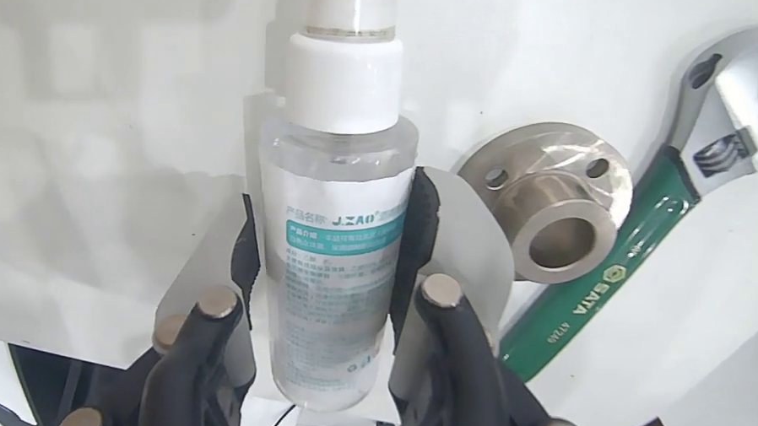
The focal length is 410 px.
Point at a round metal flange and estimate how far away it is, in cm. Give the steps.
Position in the image: (554, 186)
Opposite edges: (519, 128), (597, 264)
Size in pixels = √((597 - 519)² + (264 - 128)²) = 157 px
True size ≈ 4.7 cm
Distance from the camera = focal length · true size / size in pixels = 410 · 4.7 / 157 = 12.3 cm
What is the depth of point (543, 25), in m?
0.105
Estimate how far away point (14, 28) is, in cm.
11.0
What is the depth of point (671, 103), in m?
0.114
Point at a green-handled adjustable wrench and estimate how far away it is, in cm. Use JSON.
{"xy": [731, 131], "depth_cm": 10.9}
